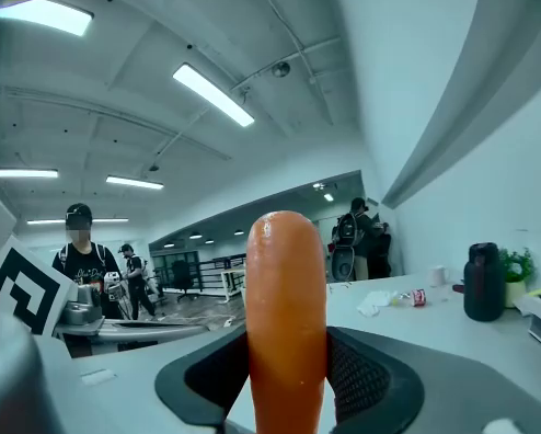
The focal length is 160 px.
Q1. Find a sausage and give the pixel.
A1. (x=288, y=331)

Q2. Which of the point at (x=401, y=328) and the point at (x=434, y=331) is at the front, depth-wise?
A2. The point at (x=434, y=331).

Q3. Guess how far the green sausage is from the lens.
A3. Green sausage not found.

